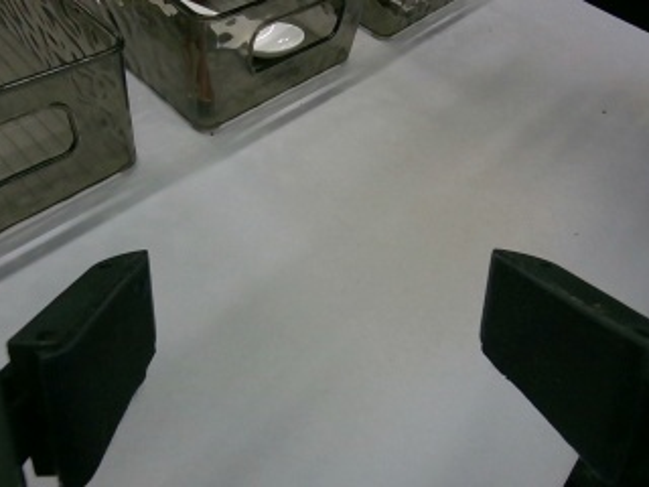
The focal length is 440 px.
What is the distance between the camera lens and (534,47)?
42.6 centimetres

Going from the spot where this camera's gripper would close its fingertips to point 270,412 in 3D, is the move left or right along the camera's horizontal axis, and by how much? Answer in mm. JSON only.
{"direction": "left", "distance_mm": 23}

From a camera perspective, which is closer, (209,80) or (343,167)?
(209,80)

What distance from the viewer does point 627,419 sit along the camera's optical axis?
2.61 inches

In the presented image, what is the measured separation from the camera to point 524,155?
13.04 inches

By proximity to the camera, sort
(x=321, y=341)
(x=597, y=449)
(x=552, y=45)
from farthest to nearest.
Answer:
(x=552, y=45)
(x=321, y=341)
(x=597, y=449)

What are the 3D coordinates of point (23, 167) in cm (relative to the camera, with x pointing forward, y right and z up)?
(22.6, -16.6, 4.2)

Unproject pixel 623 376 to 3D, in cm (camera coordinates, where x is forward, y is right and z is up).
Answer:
(6.6, 4.2, -1.9)

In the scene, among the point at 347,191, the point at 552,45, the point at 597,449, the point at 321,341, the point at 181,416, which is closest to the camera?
the point at 597,449

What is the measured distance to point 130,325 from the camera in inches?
3.28

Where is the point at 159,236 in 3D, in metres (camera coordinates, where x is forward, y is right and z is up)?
(0.227, -0.088, 0.004)

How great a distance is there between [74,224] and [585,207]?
0.320m

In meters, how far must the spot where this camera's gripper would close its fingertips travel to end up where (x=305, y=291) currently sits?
0.117

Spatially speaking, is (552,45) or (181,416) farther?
(552,45)

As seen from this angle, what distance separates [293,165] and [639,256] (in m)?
0.228

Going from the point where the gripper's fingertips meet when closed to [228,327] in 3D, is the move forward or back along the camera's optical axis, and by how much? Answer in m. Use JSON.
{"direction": "forward", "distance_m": 0.094}

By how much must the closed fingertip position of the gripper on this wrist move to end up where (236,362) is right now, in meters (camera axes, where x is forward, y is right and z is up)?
(0.086, -0.040, -0.047)

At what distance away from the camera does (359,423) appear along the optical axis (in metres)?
0.198

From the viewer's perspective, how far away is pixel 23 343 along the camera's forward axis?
2.40 inches

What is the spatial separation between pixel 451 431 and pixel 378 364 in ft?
0.141

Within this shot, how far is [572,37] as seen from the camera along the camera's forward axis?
1.489 feet

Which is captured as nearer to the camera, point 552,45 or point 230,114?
point 230,114

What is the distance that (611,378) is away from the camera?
0.068 m

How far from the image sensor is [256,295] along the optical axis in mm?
221

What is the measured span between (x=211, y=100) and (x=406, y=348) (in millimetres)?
178

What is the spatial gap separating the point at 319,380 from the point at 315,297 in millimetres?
43

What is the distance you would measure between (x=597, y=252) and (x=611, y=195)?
61mm
